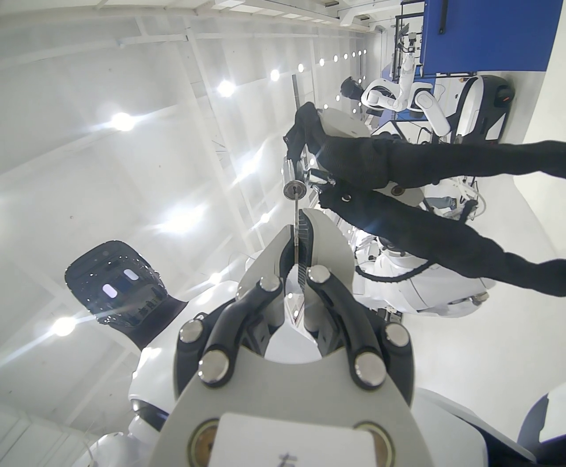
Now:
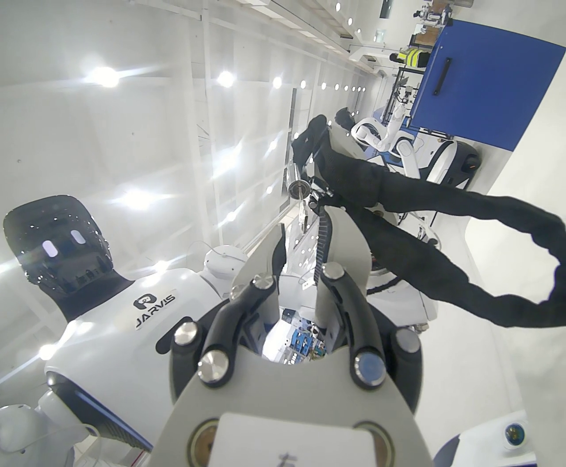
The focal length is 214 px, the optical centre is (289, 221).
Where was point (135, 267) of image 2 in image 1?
[193, 284]
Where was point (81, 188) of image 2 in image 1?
[129, 226]
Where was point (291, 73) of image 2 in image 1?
[286, 61]
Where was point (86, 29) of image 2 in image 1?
[91, 86]
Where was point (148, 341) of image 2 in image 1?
hidden
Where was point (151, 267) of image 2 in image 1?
[207, 282]
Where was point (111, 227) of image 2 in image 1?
[163, 255]
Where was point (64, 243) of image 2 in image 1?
[121, 283]
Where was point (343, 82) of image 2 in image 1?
[341, 51]
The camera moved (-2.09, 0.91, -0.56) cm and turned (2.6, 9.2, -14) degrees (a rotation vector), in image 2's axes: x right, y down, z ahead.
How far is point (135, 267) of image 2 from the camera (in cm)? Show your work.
Same point in image 1: (193, 284)
Lens distortion: too large to triangulate
Depth by eye ≈ 333.5 cm
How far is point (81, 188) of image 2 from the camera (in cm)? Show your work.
Same point in image 1: (129, 226)
Lens distortion: too large to triangulate
Depth by eye ≈ 250.2 cm
